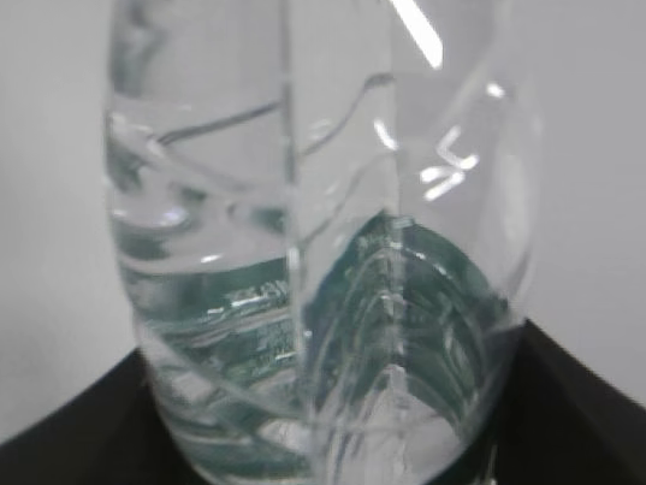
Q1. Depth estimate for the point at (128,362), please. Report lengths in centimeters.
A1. 9.6

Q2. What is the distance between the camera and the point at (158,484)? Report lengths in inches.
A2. 3.7

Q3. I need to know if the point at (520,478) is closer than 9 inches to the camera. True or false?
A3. True

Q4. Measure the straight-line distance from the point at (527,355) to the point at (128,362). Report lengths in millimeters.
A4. 63

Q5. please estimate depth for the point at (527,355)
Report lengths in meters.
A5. 0.093

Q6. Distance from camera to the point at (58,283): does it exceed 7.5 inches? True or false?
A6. True

